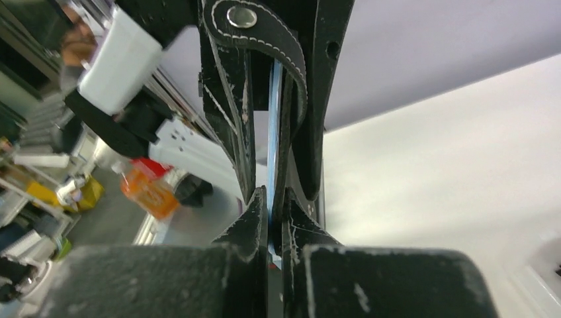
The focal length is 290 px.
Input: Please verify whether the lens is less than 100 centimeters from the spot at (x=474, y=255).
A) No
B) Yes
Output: B) Yes
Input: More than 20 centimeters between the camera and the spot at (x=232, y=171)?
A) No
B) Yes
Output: B) Yes
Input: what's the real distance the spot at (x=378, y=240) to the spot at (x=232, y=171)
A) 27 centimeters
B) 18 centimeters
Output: A) 27 centimeters
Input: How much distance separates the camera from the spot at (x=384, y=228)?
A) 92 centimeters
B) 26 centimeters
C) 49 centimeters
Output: C) 49 centimeters
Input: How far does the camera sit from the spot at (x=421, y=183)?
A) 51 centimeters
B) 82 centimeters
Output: A) 51 centimeters
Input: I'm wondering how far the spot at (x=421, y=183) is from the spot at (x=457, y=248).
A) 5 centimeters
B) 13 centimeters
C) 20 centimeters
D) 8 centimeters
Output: B) 13 centimeters
